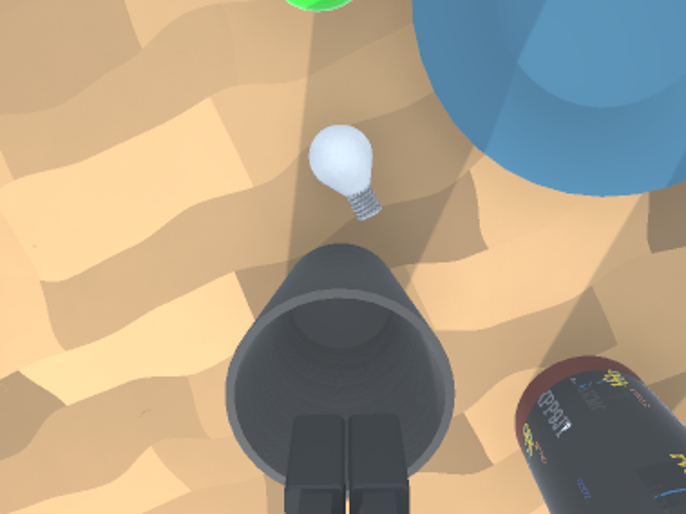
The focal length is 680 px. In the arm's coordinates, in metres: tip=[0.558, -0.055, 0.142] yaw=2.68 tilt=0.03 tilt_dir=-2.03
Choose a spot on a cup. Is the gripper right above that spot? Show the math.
Cup: pixel (339, 361)
Spot straight below the gripper: (344, 263)
Error right in the picture: about -0.003 m
Error up in the picture: about -0.042 m
Picture right, in the arm's axes = (cos(yaw), sin(yaw)) = (cos(2.68), sin(2.68)) = (-0.895, 0.445)
Picture up, in the arm's axes = (-sin(yaw), cos(yaw)) = (-0.445, -0.895)
Move = error right * picture right + error up * picture up = -0.003 * (-0.895, 0.445) + (-0.042) * (-0.445, -0.895) = (0.021, 0.036) m
Target = tip + move = (0.558, -0.055) + (0.021, 0.036) = (0.579, -0.019) m
Distance to move = sqrt(0.021^2 + 0.036^2) = 0.042 m
Lined up (within 0.02 m)? 0.042 >= 0.02, so no
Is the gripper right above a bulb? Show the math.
Bulb: pixel (346, 167)
Spot straight below the gripper: (344, 263)
Error right in the picture: about 0.001 m
Error up in the picture: about 0.047 m
Picture right, in the arm's axes = (cos(yaw), sin(yaw)) = (cos(2.68), sin(2.68)) = (-0.895, 0.445)
Picture up, in the arm's axes = (-sin(yaw), cos(yaw)) = (-0.445, -0.895)
Move = error right * picture right + error up * picture up = 0.001 * (-0.895, 0.445) + 0.047 * (-0.445, -0.895) = (-0.022, -0.042) m
Target = tip + move = (0.558, -0.055) + (-0.022, -0.042) = (0.536, -0.097) m
Distance to move = sqrt((-0.022)^2 + (-0.042)^2) = 0.047 m
Lined up (within 0.02 m)? 0.047 >= 0.02, so no
